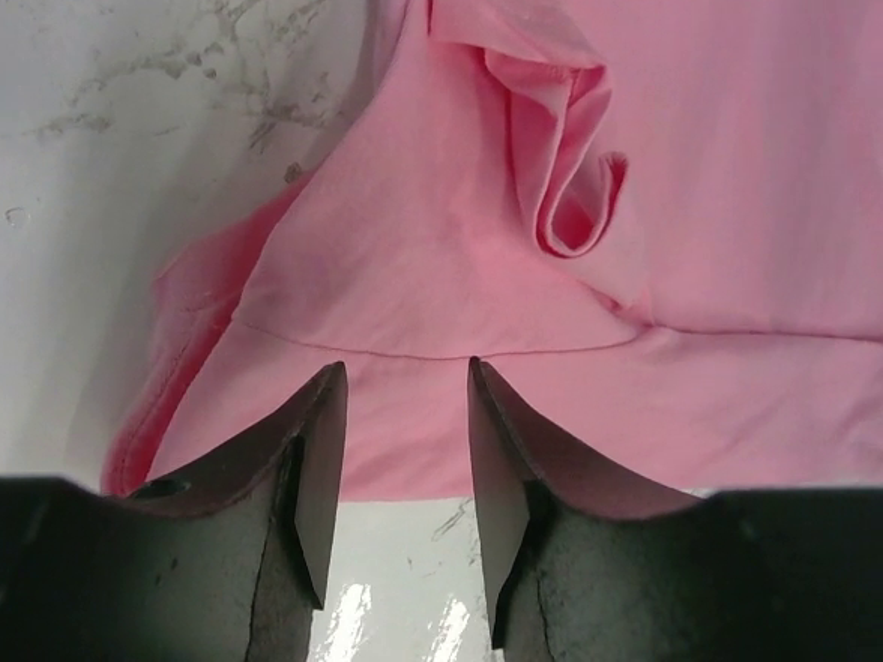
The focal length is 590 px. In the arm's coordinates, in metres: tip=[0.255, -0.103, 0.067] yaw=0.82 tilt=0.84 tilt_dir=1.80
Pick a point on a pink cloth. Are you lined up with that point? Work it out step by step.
Pink cloth: pixel (653, 252)
Spot straight below the gripper: (341, 343)
Error right in the picture ≈ 0.170 m
Error up in the picture ≈ 0.015 m
Picture right, in the arm's axes = (cos(yaw), sin(yaw)) = (cos(0.82), sin(0.82)) = (0.682, 0.731)
Picture up, in the arm's axes = (-sin(yaw), cos(yaw)) = (-0.731, 0.682)
Move = error right × picture right + error up × picture up = 0.170 × (0.682, 0.731) + 0.015 × (-0.731, 0.682) = (0.105, 0.135) m
Target = tip + move = (0.255, -0.103) + (0.105, 0.135) = (0.360, 0.032) m
Distance to move = √(0.105² + 0.135²) = 0.171 m
Lined up (within 0.02 m)? 0.171 ≥ 0.02, so no
